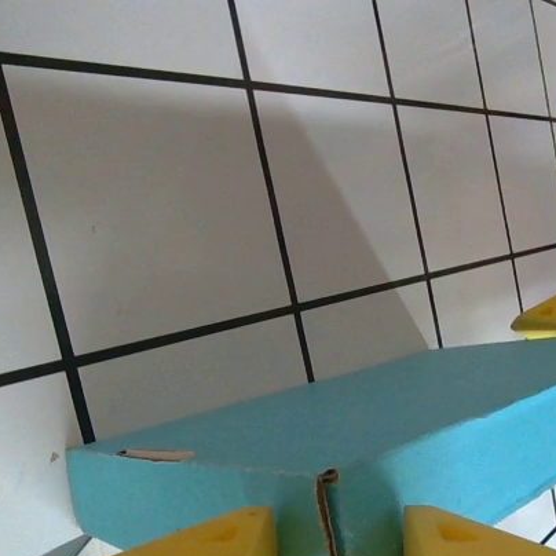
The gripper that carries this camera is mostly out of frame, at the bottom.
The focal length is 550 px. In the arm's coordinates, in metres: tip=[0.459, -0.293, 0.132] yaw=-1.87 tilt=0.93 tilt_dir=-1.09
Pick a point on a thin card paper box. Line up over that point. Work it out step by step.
Thin card paper box: pixel (468, 430)
Spot straight below the gripper: (334, 531)
Offset right in the image ≈ 0.033 m
Offset up in the image ≈ 0.016 m
Image right, in the arm's axes = (cos(yaw), sin(yaw)) = (cos(-1.87), sin(-1.87)) = (-0.295, -0.956)
Image up, in the arm's axes = (-sin(yaw), cos(yaw)) = (0.956, -0.295)
Move = offset right * image right + offset up * image up = 0.033 * (-0.295, -0.956) + 0.016 * (0.956, -0.295) = (0.006, -0.036) m
Target = tip + move = (0.459, -0.293) + (0.006, -0.036) = (0.465, -0.329) m
Distance to move = sqrt(0.006^2 + (-0.036)^2) = 0.036 m
Lined up before the move (within 0.02 m)? 0.036 >= 0.02, so no
